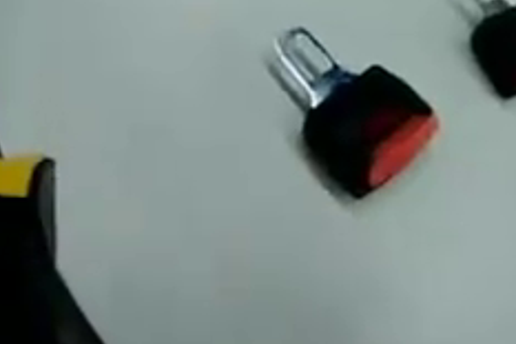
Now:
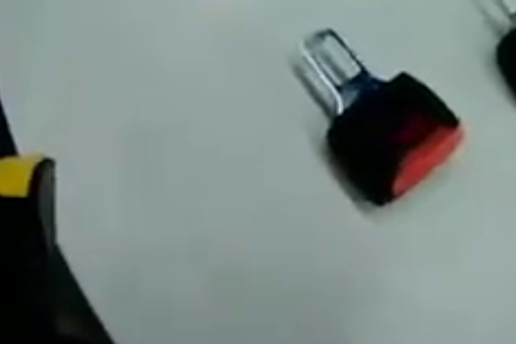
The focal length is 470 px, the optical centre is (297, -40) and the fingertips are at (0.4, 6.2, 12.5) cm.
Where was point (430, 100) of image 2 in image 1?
[403, 91]
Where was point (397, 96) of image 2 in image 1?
[370, 88]
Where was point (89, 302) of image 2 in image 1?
[82, 310]
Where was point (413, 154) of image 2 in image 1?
[387, 144]
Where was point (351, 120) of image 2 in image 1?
[325, 114]
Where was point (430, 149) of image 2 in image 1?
[405, 139]
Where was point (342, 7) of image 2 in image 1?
[313, 6]
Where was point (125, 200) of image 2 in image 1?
[109, 202]
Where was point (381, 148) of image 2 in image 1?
[356, 140]
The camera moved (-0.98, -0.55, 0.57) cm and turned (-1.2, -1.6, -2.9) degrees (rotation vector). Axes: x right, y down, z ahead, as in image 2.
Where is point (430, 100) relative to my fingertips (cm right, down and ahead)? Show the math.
In image 1: (403, 91)
Lens distortion: too large to triangulate
Depth by eye ≈ 19.9 cm
Right of the camera ≈ 6.0 cm
Down from the camera ≈ 6.3 cm
Offset = (right, down, depth) - fingertips = (6.0, 6.3, 19.9) - (0.4, 6.2, 12.5) = (5.6, 0.1, 7.4) cm
Between the fingers? no
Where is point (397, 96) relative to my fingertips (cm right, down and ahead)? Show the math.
In image 1: (370, 88)
Lens distortion: too large to triangulate
Depth by eye ≈ 20.0 cm
Right of the camera ≈ 4.5 cm
Down from the camera ≈ 6.1 cm
Offset = (right, down, depth) - fingertips = (4.5, 6.1, 20.0) - (0.4, 6.2, 12.5) = (4.1, -0.1, 7.5) cm
Between the fingers? no
